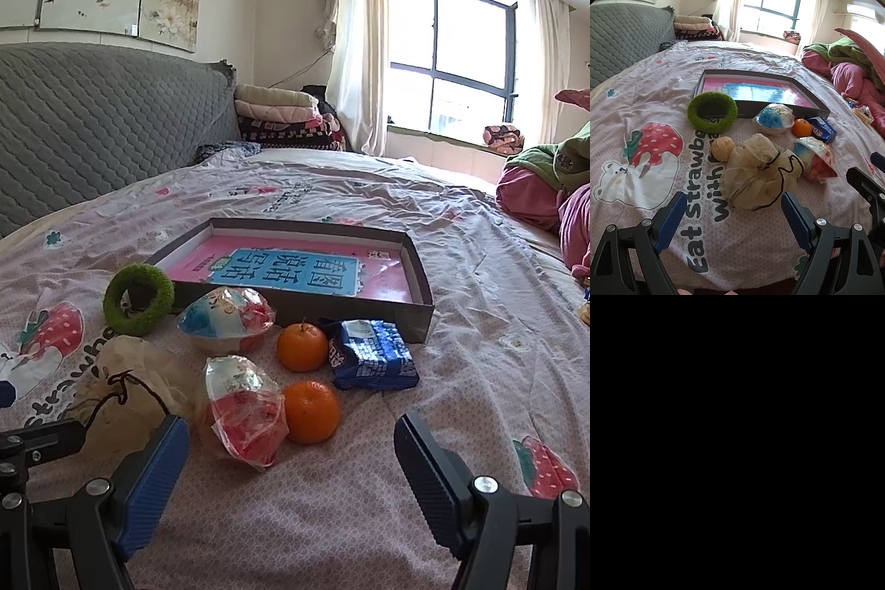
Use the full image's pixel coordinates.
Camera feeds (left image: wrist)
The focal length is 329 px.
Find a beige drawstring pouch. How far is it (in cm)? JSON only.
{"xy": [127, 380], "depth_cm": 16.7}
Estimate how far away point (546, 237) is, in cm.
64.9
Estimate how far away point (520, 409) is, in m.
0.21
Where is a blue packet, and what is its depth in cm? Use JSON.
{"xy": [371, 356], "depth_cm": 21.5}
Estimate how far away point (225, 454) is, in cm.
14.9
